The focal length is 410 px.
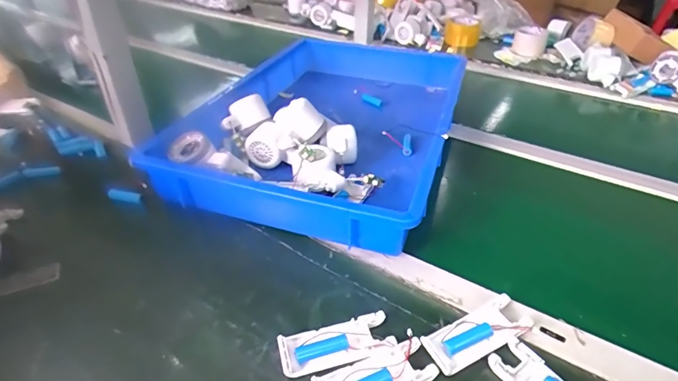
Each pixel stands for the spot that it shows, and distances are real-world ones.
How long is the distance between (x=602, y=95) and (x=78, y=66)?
1.182 meters

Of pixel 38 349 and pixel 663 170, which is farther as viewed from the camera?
pixel 663 170

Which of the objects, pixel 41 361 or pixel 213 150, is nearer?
pixel 41 361

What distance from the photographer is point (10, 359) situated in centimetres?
37.2

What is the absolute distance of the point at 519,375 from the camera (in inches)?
14.21

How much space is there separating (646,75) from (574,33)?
0.724ft

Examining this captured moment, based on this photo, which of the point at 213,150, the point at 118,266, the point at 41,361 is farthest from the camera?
the point at 213,150

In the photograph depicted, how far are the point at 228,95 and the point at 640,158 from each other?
90.6 centimetres

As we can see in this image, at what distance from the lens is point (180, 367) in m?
0.368

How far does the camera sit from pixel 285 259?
1.542ft

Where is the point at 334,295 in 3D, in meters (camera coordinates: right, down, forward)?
(-0.005, 0.112, 0.434)

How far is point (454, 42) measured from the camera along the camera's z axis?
1.100 metres

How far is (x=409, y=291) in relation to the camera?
0.433 meters

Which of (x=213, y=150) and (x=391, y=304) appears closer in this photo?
(x=391, y=304)

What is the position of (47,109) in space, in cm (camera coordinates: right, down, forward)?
(-59.1, -16.4, 82.9)

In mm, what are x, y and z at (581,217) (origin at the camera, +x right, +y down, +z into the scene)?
(447, 49, 752)

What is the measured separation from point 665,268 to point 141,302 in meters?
0.846

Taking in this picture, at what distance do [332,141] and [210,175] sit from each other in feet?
0.592

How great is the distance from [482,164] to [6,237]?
0.707m

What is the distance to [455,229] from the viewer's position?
2.512ft

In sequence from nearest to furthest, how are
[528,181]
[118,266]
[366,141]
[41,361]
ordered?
[41,361]
[118,266]
[366,141]
[528,181]

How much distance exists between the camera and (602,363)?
0.374m

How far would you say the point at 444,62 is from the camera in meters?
0.810
